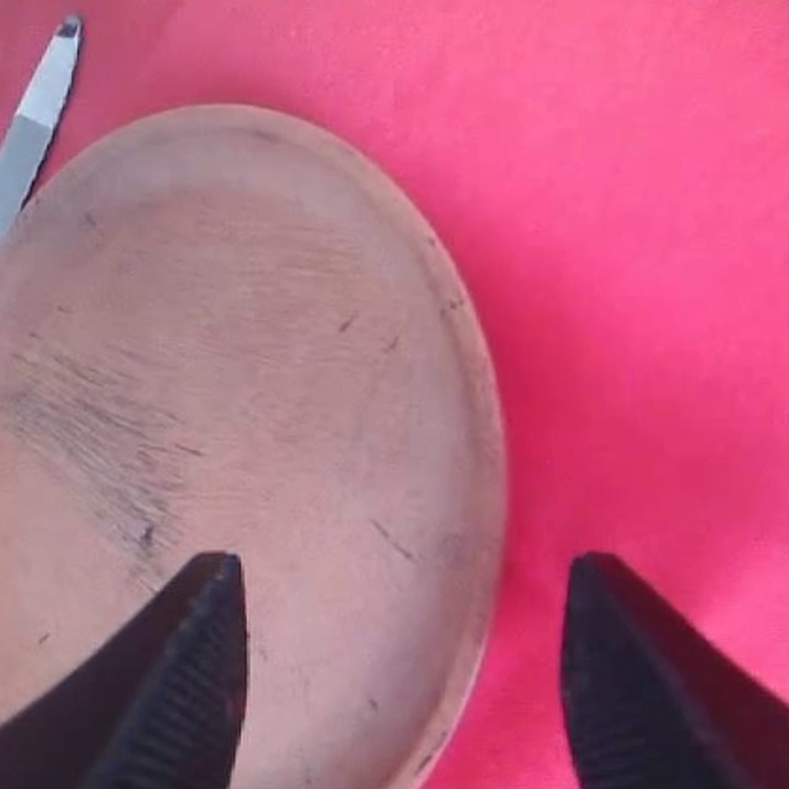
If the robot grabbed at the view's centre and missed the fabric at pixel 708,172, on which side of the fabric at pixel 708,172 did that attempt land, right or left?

Left.

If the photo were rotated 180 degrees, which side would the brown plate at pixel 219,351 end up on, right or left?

Right.

